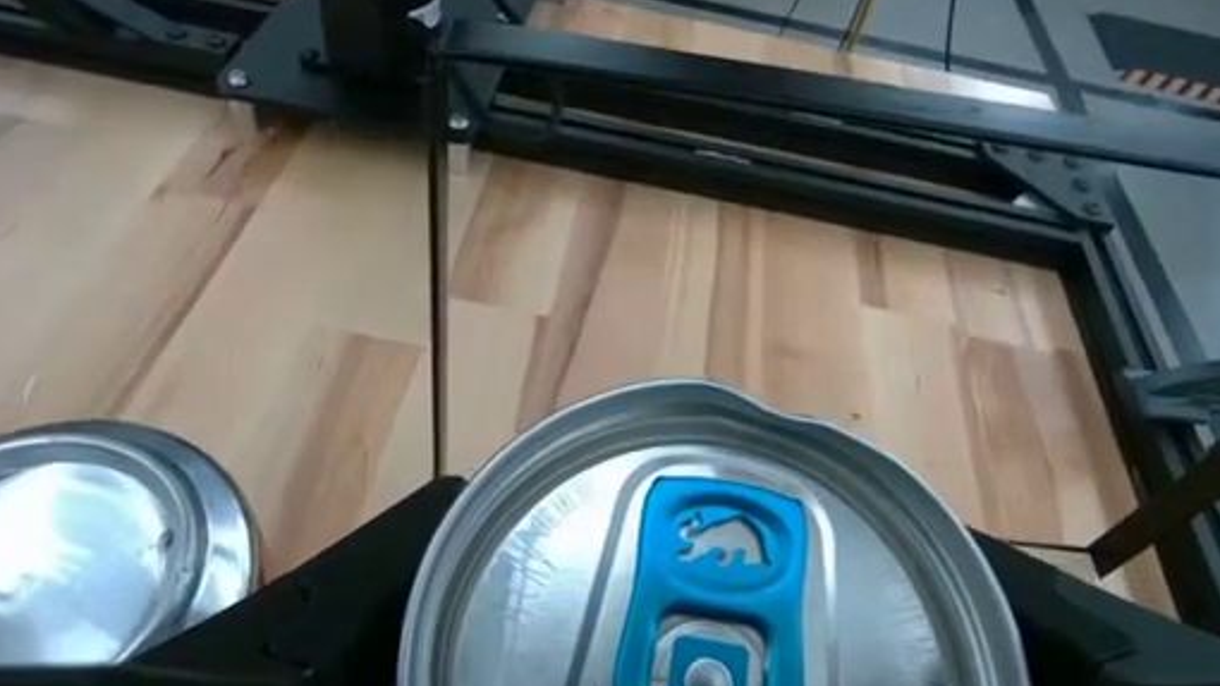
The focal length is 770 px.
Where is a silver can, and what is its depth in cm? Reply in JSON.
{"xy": [714, 620], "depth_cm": 6.7}
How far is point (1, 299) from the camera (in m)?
0.292
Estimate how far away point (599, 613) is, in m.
0.066
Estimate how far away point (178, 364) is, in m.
0.284
